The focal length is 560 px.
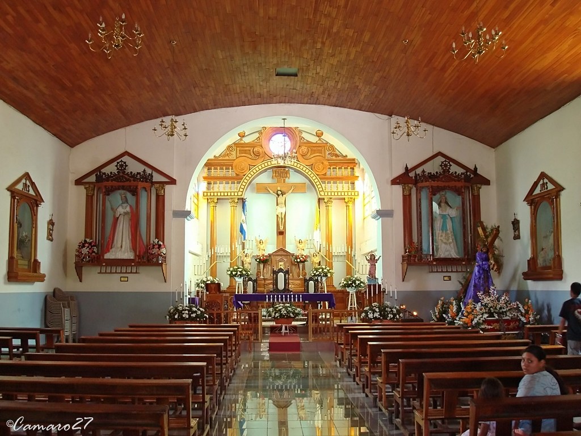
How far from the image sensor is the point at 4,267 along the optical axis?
402 inches

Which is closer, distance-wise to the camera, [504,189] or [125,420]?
[125,420]

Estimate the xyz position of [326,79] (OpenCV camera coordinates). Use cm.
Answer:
(78, -300, 1215)

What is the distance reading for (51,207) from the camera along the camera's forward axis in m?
12.5

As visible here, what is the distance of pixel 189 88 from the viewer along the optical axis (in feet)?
40.2

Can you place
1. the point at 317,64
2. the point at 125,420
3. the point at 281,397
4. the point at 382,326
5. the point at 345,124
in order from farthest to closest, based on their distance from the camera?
the point at 345,124
the point at 317,64
the point at 382,326
the point at 281,397
the point at 125,420

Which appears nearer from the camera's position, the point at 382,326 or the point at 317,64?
the point at 382,326

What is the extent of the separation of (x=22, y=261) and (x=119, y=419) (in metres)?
8.62

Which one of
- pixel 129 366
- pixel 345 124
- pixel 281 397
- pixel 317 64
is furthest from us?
pixel 345 124

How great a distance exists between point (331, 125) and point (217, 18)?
554 cm

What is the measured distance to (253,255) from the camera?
68.6ft

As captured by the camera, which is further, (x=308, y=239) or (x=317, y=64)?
(x=308, y=239)

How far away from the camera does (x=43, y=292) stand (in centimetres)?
1188

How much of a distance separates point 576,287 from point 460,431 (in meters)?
3.98

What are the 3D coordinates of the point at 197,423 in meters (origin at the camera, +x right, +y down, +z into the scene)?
(-0.83, 1.83, 4.99)

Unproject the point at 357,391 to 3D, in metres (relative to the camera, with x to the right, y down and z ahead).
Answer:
(0.89, 2.30, 7.44)

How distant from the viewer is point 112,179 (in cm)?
1347

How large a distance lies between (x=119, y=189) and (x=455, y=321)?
27.1 feet

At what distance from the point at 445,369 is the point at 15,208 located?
8.72 meters

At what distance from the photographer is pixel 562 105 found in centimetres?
1045

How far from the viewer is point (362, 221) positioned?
20.3 meters

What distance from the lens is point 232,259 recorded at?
20328 millimetres

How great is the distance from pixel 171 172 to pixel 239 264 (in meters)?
7.33
